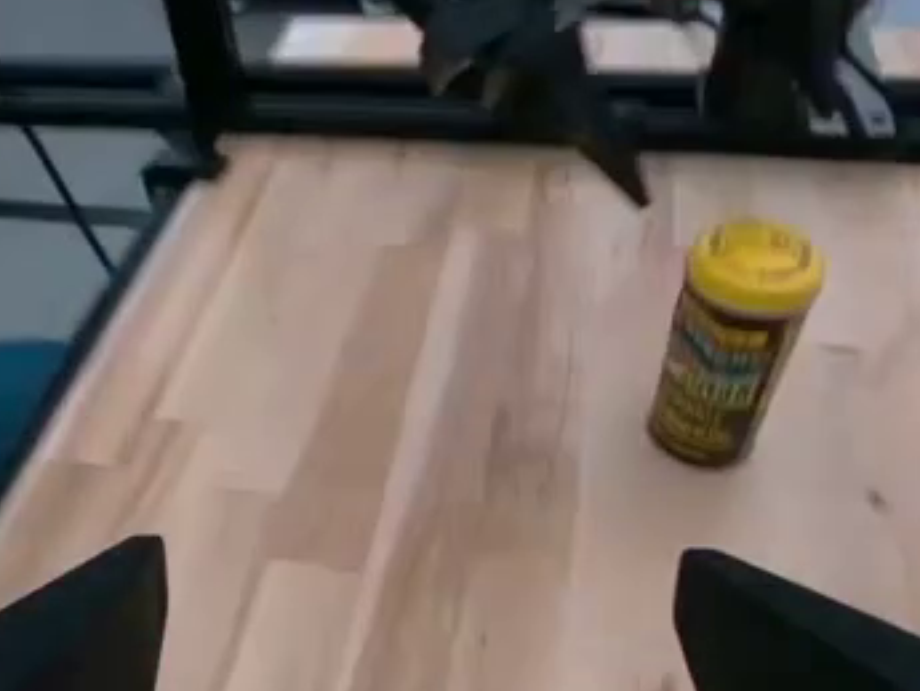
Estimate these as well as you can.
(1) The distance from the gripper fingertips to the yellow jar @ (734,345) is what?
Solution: 28.0 centimeters
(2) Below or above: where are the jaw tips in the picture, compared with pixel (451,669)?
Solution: above
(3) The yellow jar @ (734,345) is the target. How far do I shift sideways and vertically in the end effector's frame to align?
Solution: right: 14.4 centimeters, down: 3.1 centimeters
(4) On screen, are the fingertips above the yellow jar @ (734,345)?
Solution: no
